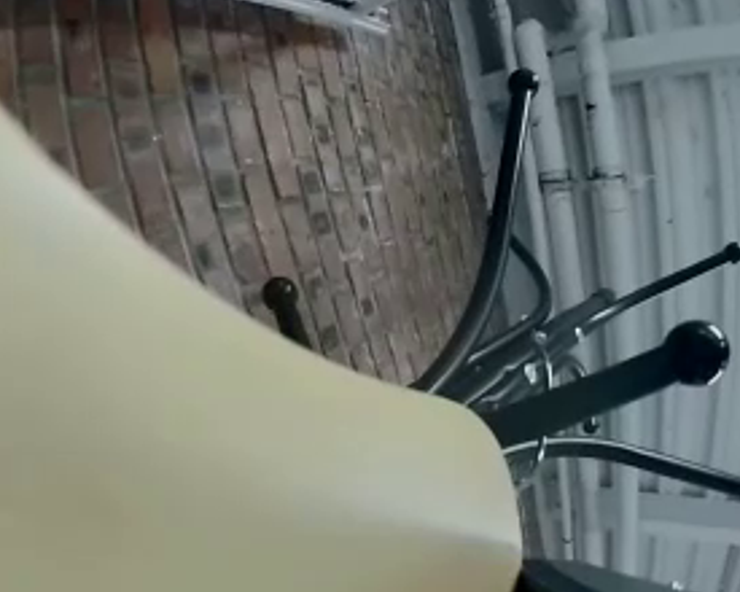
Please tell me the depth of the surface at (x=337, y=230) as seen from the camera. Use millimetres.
842 mm.
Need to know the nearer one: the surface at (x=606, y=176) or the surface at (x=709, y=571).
The surface at (x=606, y=176).
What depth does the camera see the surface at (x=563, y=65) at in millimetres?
1203 mm.
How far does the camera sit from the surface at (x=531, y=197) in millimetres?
1190 mm.
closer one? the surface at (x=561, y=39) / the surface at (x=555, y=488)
The surface at (x=561, y=39).
